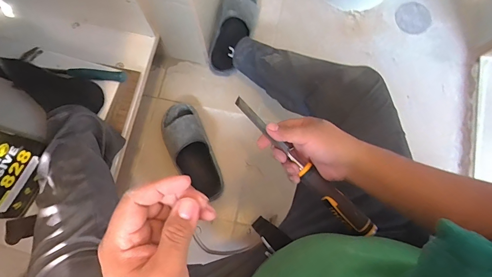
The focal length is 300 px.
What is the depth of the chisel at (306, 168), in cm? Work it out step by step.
Edge pixels: (235, 103), (372, 235)
Physical size: about 27.7 cm
Size in the image = sqrt((372 - 235)^2 + (235 - 103)^2) = 190 px
Depth = focal length * physical size / size in the image = 300 * 27.7 / 190 = 43.7 cm
